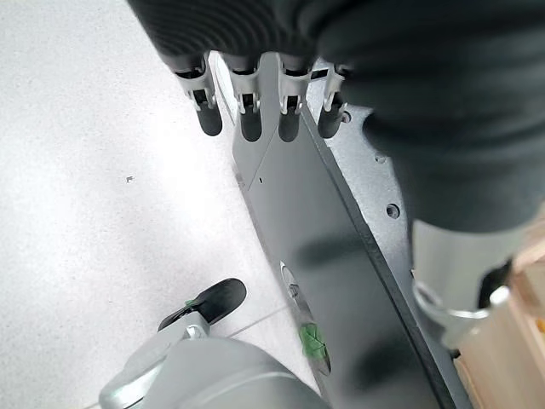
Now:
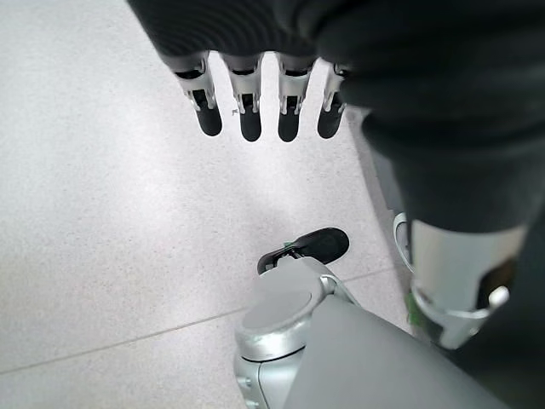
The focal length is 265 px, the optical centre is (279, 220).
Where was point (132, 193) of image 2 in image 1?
[8, 274]
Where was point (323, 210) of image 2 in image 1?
[220, 264]
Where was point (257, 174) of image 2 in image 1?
[153, 237]
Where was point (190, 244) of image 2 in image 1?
[80, 321]
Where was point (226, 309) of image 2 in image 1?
hidden
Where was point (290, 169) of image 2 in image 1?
[186, 230]
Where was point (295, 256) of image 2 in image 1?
[192, 315]
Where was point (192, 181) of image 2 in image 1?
[80, 253]
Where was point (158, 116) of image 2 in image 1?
[39, 190]
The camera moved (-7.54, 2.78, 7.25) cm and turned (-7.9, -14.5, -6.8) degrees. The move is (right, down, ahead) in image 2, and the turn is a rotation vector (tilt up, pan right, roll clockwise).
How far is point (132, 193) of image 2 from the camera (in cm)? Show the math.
Match in image 1: (8, 274)
Lens distortion: small
With the camera's turn undone = (8, 274) rotated by (7.9, 14.5, 6.8) degrees = (119, 208)
Parallax in y = 208 - 193 = 15 px
Pixels from centre = 208 - 220 = -12 px
Depth = (focal length * move down - pixels from centre * move ahead) / parallax = (265 * 2.78 - (-12) * 7.25) / 15 = (736.7 - (-87)) / 15 = 823.7 / 15 = 54.9 cm
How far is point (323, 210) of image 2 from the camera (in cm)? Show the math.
Match in image 1: (220, 264)
Lens distortion: small
With the camera's turn undone = (220, 264) rotated by (7.9, 14.5, 6.8) degrees = (286, 223)
Parallax in x = 286 - 323 = -37 px
Pixels from centre = 286 - 279 = 7 px
Depth = (focal length * move right - pixels from centre * move ahead) / parallax = (265 * (-7.54) - 7 * 7.25) / (-37) = (-1998.1 - 50.75) / (-37) = -2048.85 / (-37) = 55.4 cm
